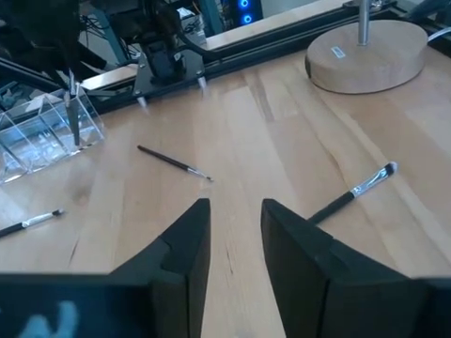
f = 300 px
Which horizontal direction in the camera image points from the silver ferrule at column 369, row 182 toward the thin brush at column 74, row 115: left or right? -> left
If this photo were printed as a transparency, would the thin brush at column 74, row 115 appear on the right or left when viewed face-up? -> left
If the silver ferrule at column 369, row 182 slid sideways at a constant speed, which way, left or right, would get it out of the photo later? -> left
